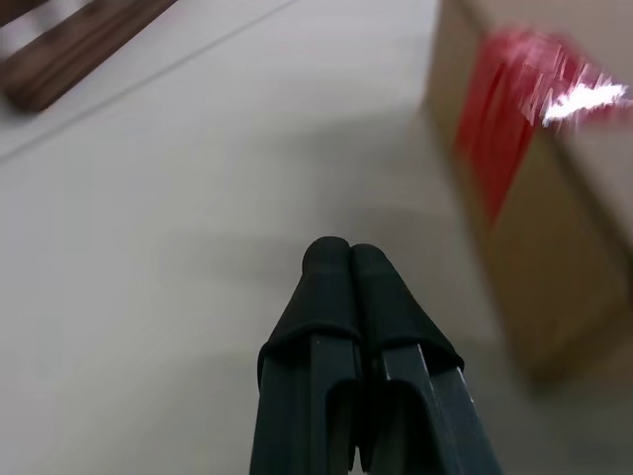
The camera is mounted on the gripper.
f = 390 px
Q1. Which one is less deep in the scene, the point at x=511, y=136 or the point at x=431, y=132? Reply in plain English.
A1. The point at x=511, y=136 is closer to the camera.

Q2. The point at x=64, y=90 vs the point at x=596, y=295: how much deeper into the scene is the first? Reply in plain English.
A2. 134 millimeters more distance.

Q3. Which is closer to where the photo was taken from, the point at x=617, y=352 or the point at x=316, y=340? Reply in plain English.
A3. The point at x=316, y=340 is nearer the lens.

Q4. How far into the scene is the point at x=510, y=343, counting from the camera? Reply in plain English.
A4. Looks like 124 millimeters.

Q5. Tell me the distance between the point at x=511, y=136 and the point at x=316, y=340. Reply in plain English.
A5. Somewhere around 85 millimeters.

